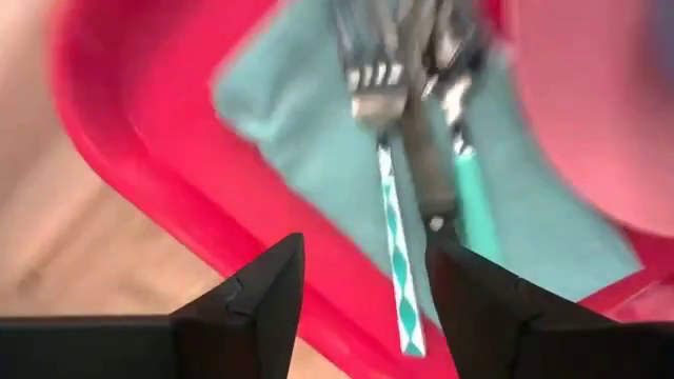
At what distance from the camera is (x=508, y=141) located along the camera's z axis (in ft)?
0.562

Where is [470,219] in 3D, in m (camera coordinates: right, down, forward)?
(0.071, 0.015, 0.185)

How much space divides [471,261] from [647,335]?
46mm

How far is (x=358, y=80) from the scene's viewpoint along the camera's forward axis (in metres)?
0.161

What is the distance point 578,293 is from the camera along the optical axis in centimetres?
20.1

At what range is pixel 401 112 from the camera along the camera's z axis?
0.166 meters

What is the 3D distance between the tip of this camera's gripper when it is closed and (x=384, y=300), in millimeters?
119

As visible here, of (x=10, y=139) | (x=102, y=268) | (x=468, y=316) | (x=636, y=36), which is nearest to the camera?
(x=468, y=316)

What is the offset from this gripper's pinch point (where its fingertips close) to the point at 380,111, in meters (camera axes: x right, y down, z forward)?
(0.010, -0.059, 0.056)

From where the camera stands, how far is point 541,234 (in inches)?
7.40

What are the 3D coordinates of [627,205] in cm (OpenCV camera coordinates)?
(14.9, 0.7, 17.5)

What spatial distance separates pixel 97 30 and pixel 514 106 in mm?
201

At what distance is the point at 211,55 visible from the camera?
0.553 feet

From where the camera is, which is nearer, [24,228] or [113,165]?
[113,165]

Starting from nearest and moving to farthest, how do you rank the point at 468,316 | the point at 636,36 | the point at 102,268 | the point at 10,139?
the point at 468,316 → the point at 636,36 → the point at 10,139 → the point at 102,268

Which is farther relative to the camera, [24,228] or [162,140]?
[24,228]

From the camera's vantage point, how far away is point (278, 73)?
15.9cm

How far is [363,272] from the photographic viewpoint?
0.686 feet

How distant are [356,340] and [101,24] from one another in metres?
0.223

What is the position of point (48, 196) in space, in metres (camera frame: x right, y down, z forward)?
(-0.171, 0.002, 0.199)

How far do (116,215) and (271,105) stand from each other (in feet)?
0.397

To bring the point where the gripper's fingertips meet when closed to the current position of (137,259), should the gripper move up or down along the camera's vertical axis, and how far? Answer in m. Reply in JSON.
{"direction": "down", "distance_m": 0.023}

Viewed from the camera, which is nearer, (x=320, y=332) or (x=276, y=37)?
(x=276, y=37)

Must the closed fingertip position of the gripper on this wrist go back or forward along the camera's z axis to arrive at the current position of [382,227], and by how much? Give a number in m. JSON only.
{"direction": "forward", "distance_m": 0.081}

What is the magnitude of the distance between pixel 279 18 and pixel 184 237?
12.1 cm

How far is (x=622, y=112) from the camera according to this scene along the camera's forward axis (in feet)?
0.539

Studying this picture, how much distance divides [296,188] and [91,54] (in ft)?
0.386
